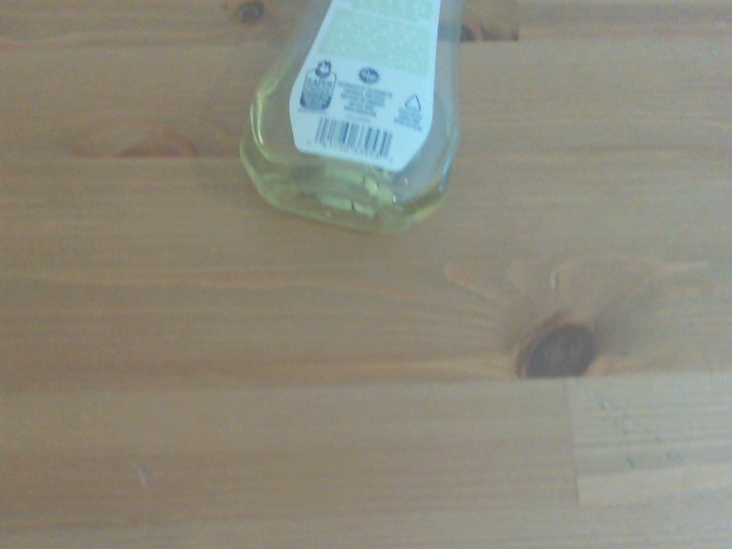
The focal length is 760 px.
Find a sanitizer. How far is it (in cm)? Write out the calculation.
Pixel: (348, 144)
Endpoints: (250, 110), (458, 117)
Size in pixels = √((458 − 250)² + (117 − 110)²) = 208 px
Physical size ≈ 7.4 cm
Distance from the camera = focal length × physical size / size in pixels = 760 × 7.4 / 208 = 27.0 cm
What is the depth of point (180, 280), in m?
0.29
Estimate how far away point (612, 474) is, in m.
0.28
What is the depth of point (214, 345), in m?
0.28
